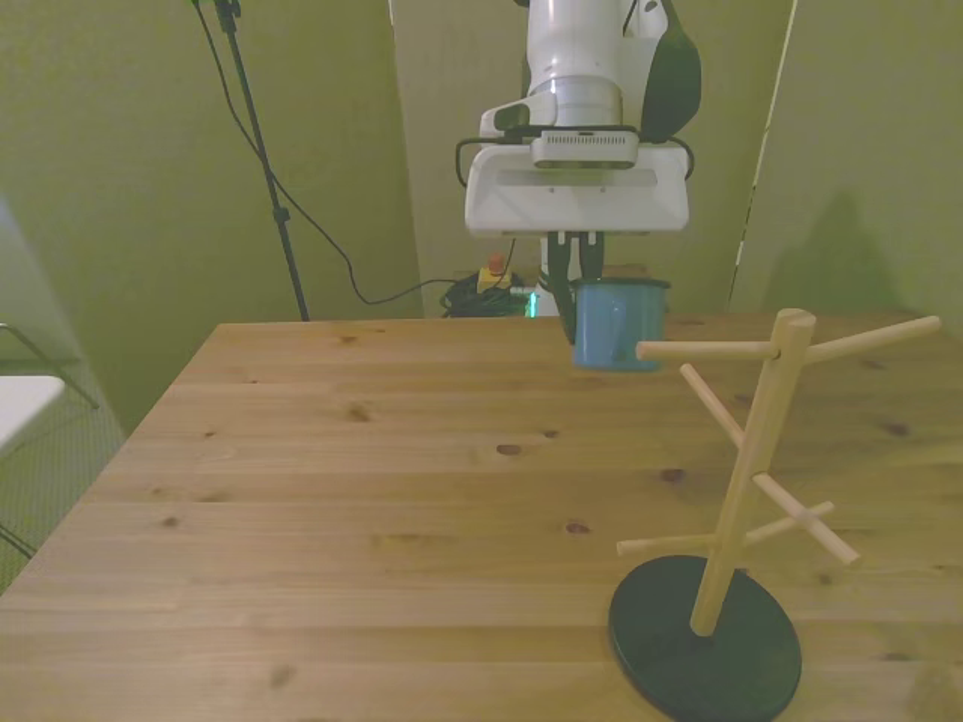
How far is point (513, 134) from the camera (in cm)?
52.0
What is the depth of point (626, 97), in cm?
59.0
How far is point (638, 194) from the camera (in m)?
0.524
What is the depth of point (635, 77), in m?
0.582
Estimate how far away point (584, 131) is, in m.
0.513
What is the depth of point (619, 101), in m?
0.521
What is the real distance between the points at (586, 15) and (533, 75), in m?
0.064
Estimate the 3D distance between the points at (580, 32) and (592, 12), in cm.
2.0
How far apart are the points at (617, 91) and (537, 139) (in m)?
0.082
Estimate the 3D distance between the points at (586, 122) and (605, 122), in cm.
1.9
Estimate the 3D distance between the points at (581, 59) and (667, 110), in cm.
12.9
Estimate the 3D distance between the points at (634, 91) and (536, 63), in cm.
11.4
